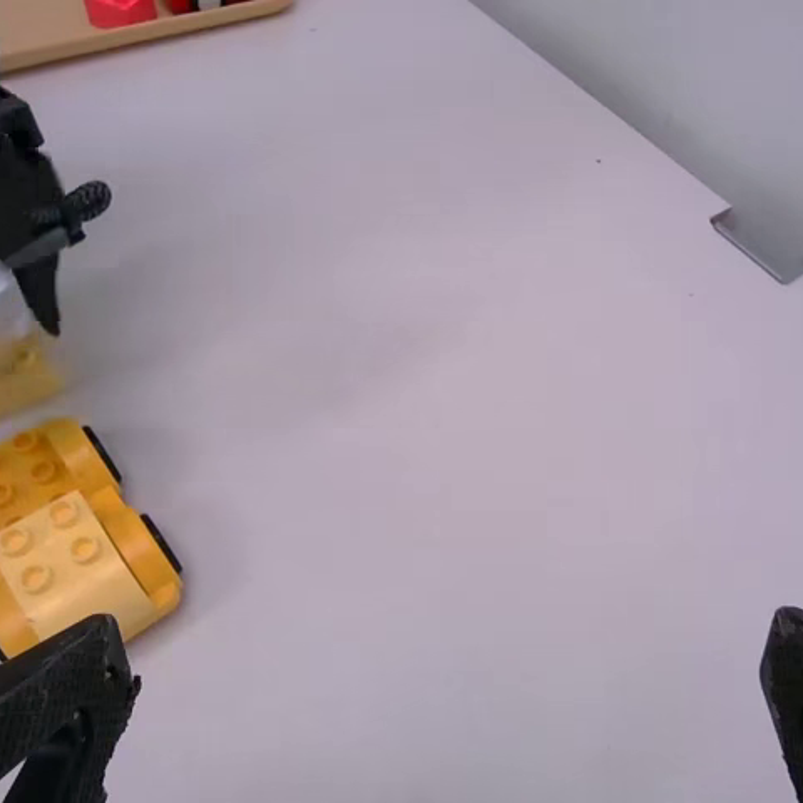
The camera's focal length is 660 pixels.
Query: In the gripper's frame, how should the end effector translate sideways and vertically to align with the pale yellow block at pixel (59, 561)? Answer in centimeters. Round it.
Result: 13 centimeters to the left, 6 centimeters down
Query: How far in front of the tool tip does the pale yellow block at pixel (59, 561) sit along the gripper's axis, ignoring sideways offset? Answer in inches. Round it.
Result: about 4 inches
